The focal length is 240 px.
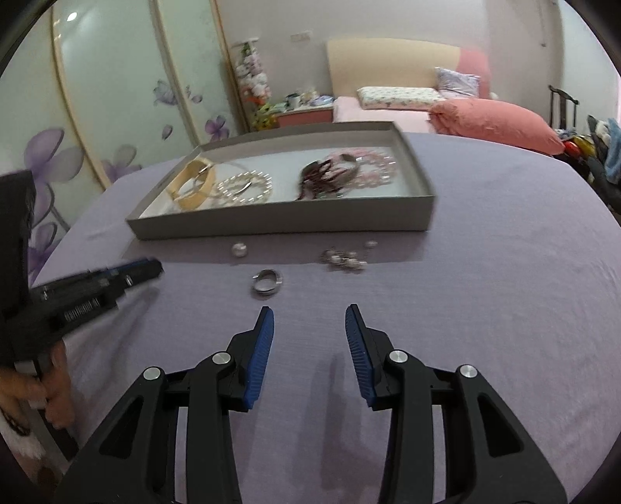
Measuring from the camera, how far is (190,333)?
15.1cm

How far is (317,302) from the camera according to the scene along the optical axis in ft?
0.513

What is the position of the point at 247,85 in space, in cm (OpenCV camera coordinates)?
(-54.4, -144.7, 165.9)

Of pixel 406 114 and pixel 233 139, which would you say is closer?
pixel 233 139

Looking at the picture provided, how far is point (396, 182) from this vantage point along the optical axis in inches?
9.44

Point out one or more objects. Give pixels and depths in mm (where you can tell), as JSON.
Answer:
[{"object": "grey tray", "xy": [280, 225], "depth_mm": 199}, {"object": "silver ring", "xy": [267, 282]}]

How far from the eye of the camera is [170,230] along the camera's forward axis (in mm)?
224

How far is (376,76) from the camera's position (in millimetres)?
1585

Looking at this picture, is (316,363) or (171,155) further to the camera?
(171,155)

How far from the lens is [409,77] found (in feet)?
5.001

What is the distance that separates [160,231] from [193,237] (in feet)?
0.139

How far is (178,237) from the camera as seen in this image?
0.230 metres

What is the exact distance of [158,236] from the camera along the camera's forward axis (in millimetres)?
234

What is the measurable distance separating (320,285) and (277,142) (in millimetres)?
272

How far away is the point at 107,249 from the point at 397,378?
380 mm

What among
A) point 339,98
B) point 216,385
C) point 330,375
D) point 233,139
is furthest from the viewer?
point 339,98

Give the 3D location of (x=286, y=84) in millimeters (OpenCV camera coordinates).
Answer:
(-223, -1529, 1798)

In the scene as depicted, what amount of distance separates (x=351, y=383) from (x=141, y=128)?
1.444 m
